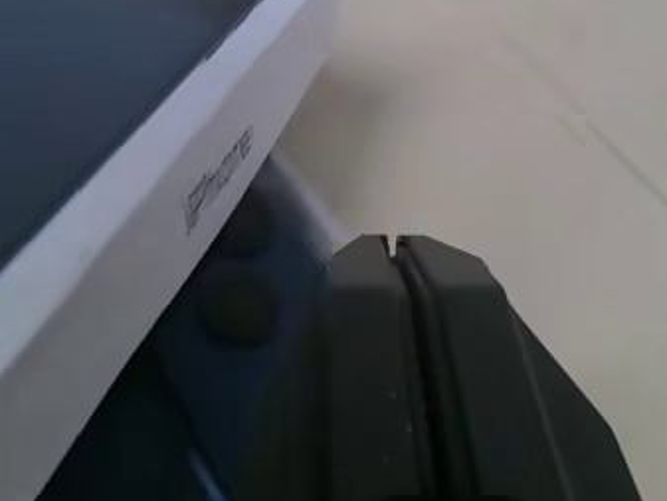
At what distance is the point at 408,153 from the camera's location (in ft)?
0.70

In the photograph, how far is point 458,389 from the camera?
6.6 cm

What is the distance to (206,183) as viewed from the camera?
0.12m

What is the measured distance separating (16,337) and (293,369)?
38mm

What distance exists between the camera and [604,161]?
0.761 feet

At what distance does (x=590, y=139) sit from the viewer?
0.24 m

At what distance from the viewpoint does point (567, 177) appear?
22.3 cm

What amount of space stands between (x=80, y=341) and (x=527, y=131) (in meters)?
0.17

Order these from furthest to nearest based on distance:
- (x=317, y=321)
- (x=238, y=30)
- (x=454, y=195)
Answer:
(x=454, y=195)
(x=238, y=30)
(x=317, y=321)

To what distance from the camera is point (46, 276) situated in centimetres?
9.4

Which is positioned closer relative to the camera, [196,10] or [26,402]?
[26,402]

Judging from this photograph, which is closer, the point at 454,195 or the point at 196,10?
the point at 196,10

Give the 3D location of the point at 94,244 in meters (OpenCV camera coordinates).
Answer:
(-0.030, -0.001, 0.098)

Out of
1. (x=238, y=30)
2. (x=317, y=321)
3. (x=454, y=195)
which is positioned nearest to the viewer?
(x=317, y=321)

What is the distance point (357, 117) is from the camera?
0.714 ft

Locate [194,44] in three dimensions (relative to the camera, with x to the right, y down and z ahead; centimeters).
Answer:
(-2.4, -3.6, 13.4)

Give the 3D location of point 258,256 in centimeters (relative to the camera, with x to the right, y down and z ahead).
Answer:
(-1.4, 0.1, 15.0)

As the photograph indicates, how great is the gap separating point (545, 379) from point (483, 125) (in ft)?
0.56

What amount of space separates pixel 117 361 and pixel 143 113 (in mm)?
37

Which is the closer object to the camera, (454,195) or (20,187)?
(20,187)

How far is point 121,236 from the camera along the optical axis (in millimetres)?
102

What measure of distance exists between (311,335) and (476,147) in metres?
0.16
